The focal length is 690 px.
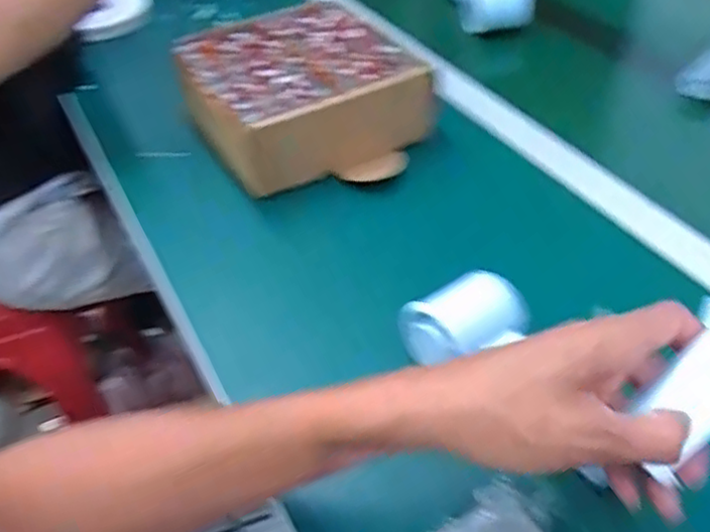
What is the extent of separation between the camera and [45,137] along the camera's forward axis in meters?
0.834

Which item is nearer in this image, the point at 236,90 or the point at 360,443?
the point at 360,443

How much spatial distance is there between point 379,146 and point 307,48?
4.57 inches

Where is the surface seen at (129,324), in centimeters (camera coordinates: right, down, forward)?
(-45.8, 12.0, 140.2)

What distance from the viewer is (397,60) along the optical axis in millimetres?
627

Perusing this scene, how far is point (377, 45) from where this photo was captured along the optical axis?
65.6cm

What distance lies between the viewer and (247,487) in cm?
33.3

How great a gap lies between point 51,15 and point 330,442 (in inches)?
19.45

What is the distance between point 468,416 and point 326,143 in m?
0.363

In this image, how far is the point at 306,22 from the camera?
0.695 metres

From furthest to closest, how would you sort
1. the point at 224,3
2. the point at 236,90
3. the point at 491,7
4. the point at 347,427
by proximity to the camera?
the point at 224,3, the point at 491,7, the point at 236,90, the point at 347,427

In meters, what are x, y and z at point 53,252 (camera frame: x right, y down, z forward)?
(-0.361, -0.016, 0.827)

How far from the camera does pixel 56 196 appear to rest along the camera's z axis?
0.830m

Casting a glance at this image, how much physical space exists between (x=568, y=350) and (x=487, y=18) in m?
0.628

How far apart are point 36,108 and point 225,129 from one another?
1.165 ft

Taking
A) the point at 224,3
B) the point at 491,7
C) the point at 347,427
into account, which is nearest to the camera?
the point at 347,427

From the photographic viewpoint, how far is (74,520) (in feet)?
1.092

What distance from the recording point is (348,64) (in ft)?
2.060

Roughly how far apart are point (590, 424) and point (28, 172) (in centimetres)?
78.1

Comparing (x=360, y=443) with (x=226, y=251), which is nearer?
(x=360, y=443)

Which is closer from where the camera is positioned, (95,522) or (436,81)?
(95,522)

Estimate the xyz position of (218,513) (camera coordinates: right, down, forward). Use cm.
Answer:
(-6.8, 12.4, 34.2)

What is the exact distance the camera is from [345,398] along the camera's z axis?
0.323m
